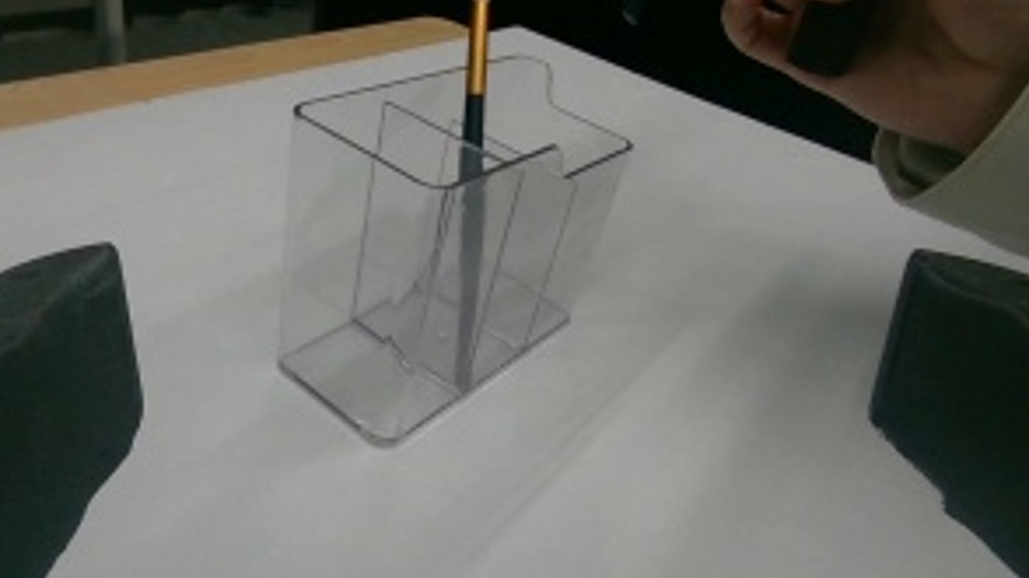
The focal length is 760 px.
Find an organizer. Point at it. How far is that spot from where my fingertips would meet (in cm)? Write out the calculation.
Where the fingertips would meet: pixel (485, 272), depth ≈ 10.8 cm
Organizer: pixel (439, 257), depth ≈ 22.1 cm
Ahead = object depth - fingertip depth = 22.1 - 10.8 = 11.3 cm
Right of the fingertips ≈ -0.8 cm
Down from the fingertips ≈ -0.9 cm
Total distance = √(ahead² + right² + down²) = √(11.3² + (-0.8)² + (-0.9)²) = 11.4 cm
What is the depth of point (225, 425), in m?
0.257
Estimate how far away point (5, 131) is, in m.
0.390
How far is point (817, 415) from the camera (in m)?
0.323
